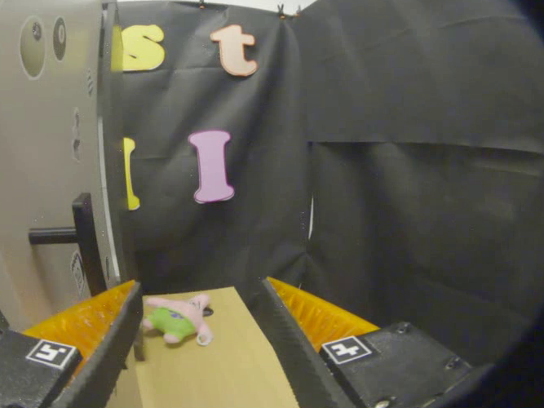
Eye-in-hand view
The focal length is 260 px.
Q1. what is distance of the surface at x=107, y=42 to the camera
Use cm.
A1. 29.0cm.

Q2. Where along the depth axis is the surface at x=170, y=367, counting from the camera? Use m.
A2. The camera is 0.528m from the surface at x=170, y=367.

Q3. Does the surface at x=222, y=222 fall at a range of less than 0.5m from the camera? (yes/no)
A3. no

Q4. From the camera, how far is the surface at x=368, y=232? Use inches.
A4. I'd say 34.4in.

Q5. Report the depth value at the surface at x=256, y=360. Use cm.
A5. Around 60.9cm.

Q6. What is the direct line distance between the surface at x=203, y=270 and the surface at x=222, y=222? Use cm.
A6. 24.4cm

